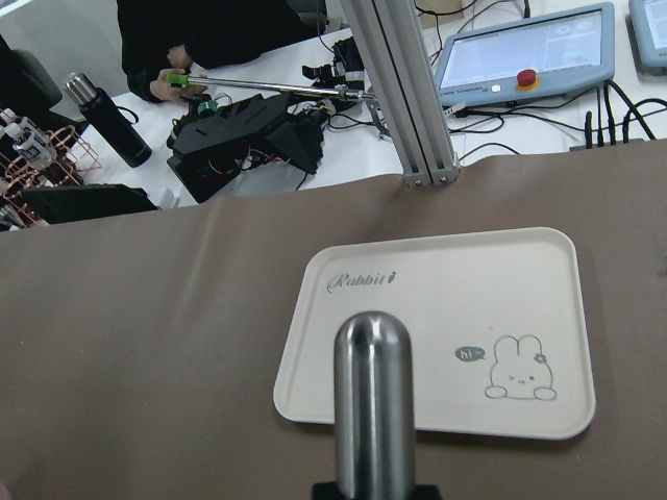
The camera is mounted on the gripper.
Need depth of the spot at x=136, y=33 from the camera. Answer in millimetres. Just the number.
1382
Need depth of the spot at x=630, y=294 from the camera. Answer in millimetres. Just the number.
447
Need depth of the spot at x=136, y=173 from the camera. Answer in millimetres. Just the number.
1216
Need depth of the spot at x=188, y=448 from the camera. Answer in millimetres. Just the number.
528
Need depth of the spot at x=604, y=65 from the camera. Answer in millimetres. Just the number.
761
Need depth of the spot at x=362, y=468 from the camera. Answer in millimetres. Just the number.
103
